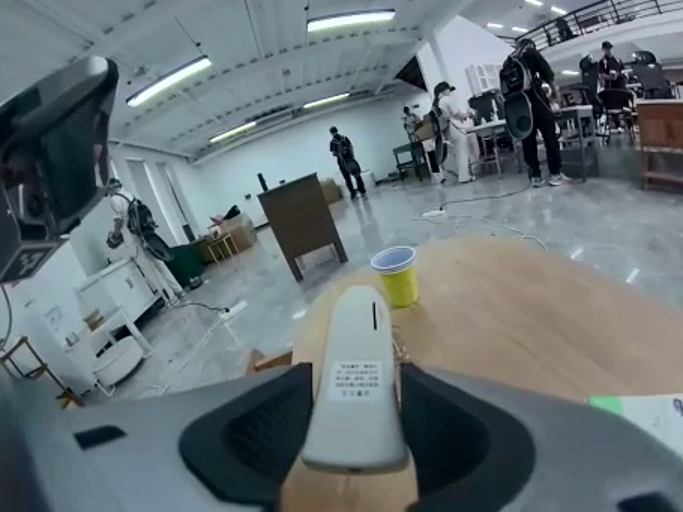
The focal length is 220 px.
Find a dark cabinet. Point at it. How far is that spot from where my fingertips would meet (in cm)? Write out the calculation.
Where the fingertips would meet: pixel (341, 358), depth ≈ 10.7 cm
Dark cabinet: pixel (300, 222), depth ≈ 168.4 cm
Forward = object depth − fingertip depth = 168.4 − 10.7 = 157.7 cm
Right of the fingertips ≈ -40.8 cm
Down from the fingertips ≈ -28.1 cm
Distance = √(forward² + right² + down²) = √(157.7² + (-40.8)² + (-28.1)²) = 165.3 cm
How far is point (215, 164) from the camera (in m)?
4.88
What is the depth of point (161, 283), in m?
2.33
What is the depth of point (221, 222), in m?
4.39
